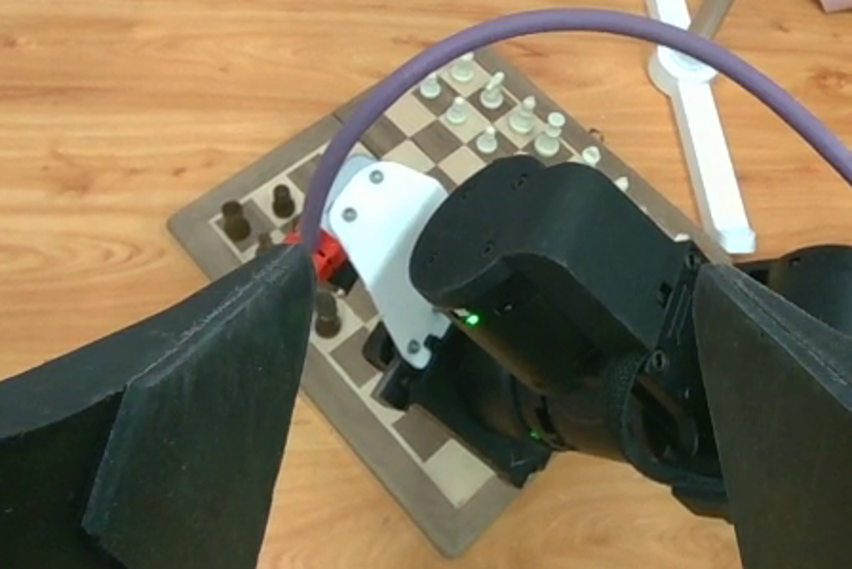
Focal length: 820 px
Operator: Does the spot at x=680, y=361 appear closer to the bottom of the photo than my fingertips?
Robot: Yes.
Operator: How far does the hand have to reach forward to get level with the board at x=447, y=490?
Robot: Approx. 8.6cm.
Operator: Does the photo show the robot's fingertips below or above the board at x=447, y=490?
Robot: Above.
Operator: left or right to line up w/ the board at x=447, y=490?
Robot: Left.
